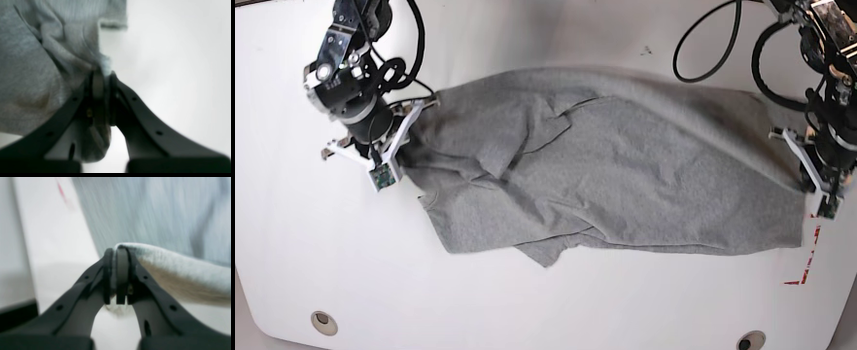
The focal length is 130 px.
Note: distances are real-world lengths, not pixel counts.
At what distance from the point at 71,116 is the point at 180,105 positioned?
0.777 ft

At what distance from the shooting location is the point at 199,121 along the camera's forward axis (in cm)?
26.6

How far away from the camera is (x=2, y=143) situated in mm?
159

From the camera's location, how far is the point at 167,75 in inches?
9.81

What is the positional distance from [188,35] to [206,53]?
0.177ft

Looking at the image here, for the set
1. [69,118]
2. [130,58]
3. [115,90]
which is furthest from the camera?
[130,58]

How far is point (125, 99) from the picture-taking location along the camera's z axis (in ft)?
0.281

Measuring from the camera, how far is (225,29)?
29.7 cm

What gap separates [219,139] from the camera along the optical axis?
27.9 cm

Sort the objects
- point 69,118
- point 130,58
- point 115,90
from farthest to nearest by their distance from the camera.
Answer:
point 130,58, point 115,90, point 69,118

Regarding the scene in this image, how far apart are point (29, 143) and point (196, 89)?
0.289 meters

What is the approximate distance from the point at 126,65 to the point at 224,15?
0.254 meters

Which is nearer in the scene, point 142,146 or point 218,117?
point 142,146

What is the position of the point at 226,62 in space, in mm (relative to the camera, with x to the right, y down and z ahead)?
(232, -51, 294)

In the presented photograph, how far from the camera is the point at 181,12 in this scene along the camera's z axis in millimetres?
266

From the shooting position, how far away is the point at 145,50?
0.239m

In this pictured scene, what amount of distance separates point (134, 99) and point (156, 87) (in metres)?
0.166

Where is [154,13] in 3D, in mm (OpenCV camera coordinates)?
(70, -133, 248)

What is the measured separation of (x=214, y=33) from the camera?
0.288m

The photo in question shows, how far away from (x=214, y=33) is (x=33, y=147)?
0.362 metres

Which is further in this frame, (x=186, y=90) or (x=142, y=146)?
(x=186, y=90)

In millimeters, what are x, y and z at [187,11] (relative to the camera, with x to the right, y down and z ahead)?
(141, -147, 270)
